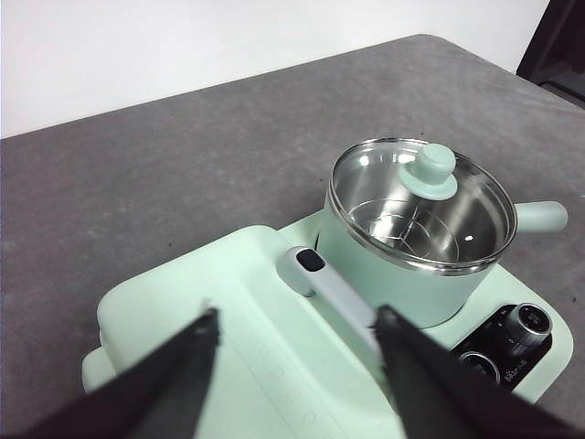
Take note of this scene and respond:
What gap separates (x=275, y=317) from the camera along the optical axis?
1.043 feet

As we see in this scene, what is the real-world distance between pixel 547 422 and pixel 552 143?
30.81 inches

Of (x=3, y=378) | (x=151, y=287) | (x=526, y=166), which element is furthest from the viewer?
(x=526, y=166)

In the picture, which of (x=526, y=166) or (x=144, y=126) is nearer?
(x=144, y=126)

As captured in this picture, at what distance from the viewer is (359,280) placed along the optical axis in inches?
13.58

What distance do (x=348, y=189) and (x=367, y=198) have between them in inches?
0.84

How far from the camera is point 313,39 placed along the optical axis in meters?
0.804

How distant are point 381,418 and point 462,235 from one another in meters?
0.199

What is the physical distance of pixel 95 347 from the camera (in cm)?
37.7

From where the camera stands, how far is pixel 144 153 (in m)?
0.575

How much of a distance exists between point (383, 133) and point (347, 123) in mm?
61

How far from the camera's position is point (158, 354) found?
93 millimetres

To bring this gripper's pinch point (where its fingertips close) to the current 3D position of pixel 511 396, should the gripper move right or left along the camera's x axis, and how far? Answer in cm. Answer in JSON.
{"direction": "right", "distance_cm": 3.7}

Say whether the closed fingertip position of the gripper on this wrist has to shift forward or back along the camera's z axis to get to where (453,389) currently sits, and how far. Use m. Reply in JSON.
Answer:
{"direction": "back", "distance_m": 0.046}

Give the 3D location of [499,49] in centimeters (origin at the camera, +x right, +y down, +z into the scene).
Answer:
(61.6, -52.5, 128.6)

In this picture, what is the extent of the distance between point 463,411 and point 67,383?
0.375 meters

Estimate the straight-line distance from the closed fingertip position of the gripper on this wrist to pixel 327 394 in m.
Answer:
0.181

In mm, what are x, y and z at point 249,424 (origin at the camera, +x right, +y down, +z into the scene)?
(-31, 129, 264)

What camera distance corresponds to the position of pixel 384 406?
278mm

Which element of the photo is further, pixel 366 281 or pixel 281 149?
pixel 281 149

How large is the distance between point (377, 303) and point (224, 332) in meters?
0.130

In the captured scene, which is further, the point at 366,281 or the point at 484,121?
the point at 484,121

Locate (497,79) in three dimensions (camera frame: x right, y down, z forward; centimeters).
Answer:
(41.5, -29.6, 87.6)

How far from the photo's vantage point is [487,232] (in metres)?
0.373

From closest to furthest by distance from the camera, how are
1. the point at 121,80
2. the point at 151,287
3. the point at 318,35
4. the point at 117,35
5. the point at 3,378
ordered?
1. the point at 151,287
2. the point at 3,378
3. the point at 117,35
4. the point at 121,80
5. the point at 318,35

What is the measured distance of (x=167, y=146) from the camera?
0.591 metres

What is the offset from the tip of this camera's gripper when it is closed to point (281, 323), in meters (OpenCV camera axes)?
(-0.015, 0.049, 0.191)
